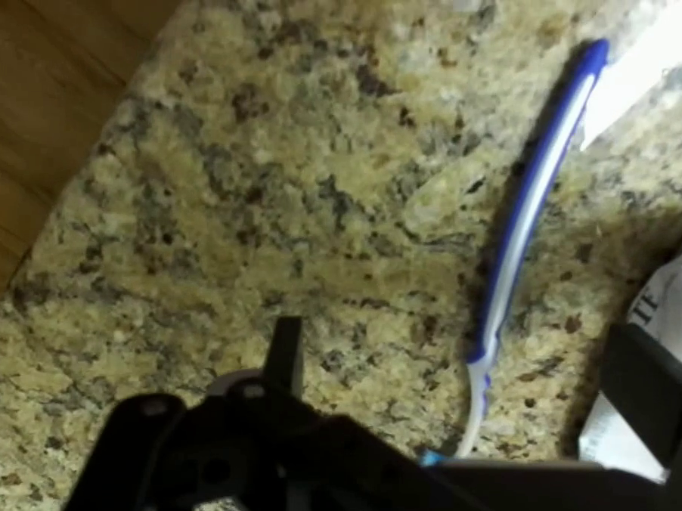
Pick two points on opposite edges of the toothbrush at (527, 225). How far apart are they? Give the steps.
Real span: about 12.8 cm
Opposite edges: (470, 395), (590, 44)
Apparent span = sqrt((590 - 470)^2 + (395 - 44)^2) = 371 px
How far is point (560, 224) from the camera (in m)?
0.191
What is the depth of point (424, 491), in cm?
7.9
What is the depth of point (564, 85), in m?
0.172
